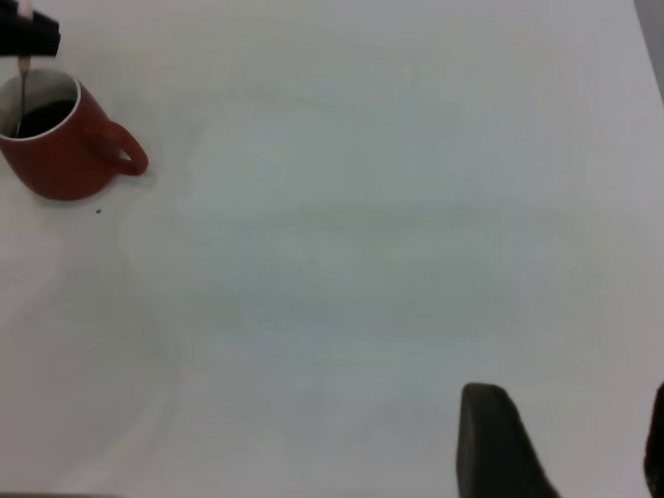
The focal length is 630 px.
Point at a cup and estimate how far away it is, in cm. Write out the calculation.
Location: (58, 146)
Edges: (21, 179), (98, 103)
Span in the image = sqrt((98 - 21)^2 + (179 - 103)^2) = 108 px
True span: about 9.5 cm
Distance = focal length * true span / span in the image = 630 * 9.5 / 108 = 55.4 cm
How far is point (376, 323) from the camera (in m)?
0.53
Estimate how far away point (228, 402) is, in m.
0.49
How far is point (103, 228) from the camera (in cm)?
58.1
